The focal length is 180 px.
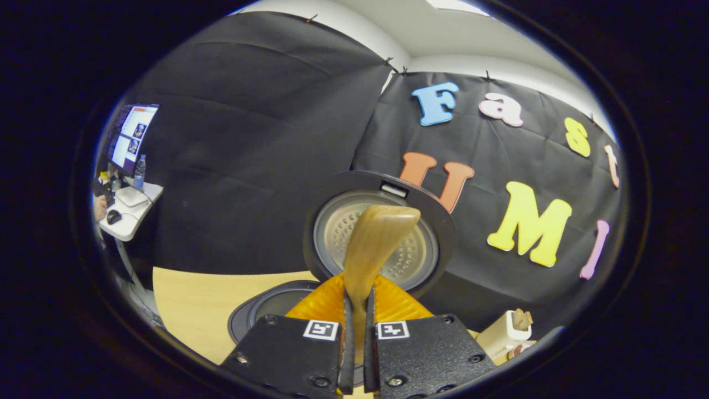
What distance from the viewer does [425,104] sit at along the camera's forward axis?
2.566 feet

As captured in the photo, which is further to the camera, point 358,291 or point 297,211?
point 297,211

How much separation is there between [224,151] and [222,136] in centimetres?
7.1

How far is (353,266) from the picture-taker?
0.098 metres

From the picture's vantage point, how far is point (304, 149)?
744 millimetres

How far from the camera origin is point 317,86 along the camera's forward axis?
2.249 ft

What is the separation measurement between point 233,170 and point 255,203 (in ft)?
0.618

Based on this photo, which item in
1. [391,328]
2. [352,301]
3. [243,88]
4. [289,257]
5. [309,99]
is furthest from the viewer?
[289,257]

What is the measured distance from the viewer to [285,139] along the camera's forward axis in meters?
0.688

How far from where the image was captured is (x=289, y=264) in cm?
81.9

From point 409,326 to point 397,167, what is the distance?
78.8 centimetres

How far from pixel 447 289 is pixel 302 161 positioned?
0.852 meters

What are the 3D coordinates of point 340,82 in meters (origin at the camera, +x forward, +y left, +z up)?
(0.735, 0.072, 0.683)

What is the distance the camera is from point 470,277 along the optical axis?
51.0 cm

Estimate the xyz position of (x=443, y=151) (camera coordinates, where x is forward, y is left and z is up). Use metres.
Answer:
(0.694, -0.391, 0.239)

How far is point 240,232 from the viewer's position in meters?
0.669

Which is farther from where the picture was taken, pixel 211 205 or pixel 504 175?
pixel 211 205

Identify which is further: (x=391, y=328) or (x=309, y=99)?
(x=309, y=99)

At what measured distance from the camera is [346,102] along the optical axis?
2.575 ft

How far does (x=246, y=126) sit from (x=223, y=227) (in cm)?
50.0

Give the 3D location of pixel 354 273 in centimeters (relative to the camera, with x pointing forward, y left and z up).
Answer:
(9.9, 0.0, -5.0)

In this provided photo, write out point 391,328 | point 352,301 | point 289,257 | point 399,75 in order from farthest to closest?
point 399,75
point 289,257
point 352,301
point 391,328
